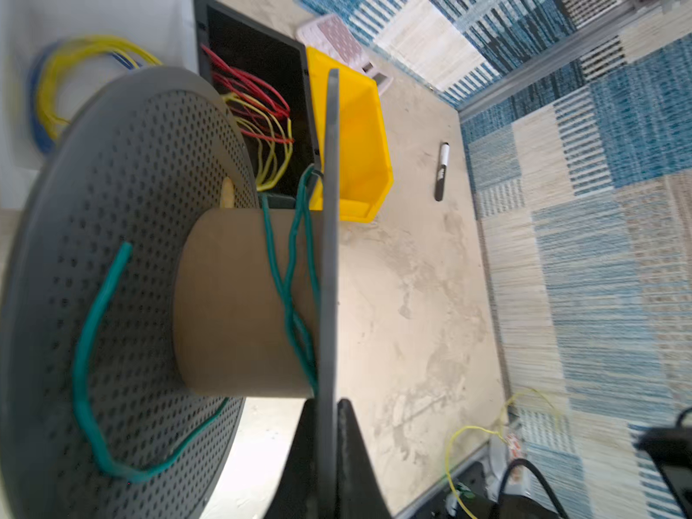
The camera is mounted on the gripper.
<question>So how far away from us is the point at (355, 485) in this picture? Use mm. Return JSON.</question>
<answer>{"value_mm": 62}</answer>
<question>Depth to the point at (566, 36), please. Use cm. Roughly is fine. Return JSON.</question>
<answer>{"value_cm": 62}</answer>
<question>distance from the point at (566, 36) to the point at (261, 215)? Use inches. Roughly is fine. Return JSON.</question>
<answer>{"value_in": 32}</answer>
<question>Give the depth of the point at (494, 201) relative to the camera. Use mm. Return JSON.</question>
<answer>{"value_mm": 758}</answer>
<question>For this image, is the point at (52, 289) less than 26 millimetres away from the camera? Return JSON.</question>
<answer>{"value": false}</answer>
